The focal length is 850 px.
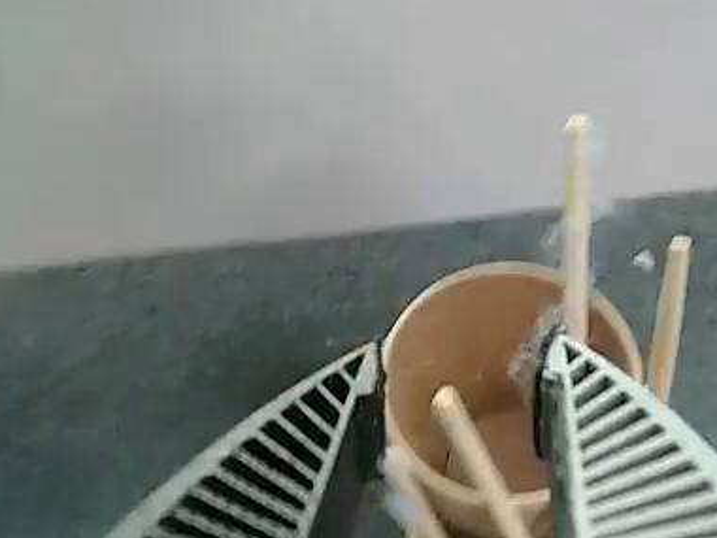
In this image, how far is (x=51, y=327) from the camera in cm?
52.7

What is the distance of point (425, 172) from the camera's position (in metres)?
0.48

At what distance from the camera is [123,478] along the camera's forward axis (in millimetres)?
452

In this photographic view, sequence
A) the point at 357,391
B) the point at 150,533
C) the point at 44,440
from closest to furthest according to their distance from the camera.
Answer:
1. the point at 150,533
2. the point at 357,391
3. the point at 44,440

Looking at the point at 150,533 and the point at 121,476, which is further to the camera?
the point at 121,476

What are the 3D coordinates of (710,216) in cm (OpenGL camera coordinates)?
(20.3, 3.0, -47.6)

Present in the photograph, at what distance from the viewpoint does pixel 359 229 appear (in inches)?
20.59

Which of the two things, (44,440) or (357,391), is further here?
(44,440)

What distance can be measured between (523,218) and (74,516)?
0.29 meters

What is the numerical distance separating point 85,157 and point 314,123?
0.425 feet

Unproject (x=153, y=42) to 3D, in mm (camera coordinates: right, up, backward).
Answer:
(-98, 109, -416)

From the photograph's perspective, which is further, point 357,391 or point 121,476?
point 121,476

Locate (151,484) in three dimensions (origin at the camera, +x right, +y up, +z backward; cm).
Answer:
(-10.4, -10.8, -44.7)

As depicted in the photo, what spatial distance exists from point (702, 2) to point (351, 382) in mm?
336

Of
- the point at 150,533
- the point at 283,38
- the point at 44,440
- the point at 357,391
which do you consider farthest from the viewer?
the point at 44,440

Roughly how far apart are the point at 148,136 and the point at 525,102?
203mm

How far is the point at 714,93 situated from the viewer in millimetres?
428

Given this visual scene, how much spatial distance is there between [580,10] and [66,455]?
0.35 metres

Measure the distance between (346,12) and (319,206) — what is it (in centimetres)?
14.1

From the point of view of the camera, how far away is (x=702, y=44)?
1.326ft

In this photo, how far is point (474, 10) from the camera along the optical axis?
1.289ft

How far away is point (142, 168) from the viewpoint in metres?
0.49

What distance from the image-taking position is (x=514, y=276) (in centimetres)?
26.6
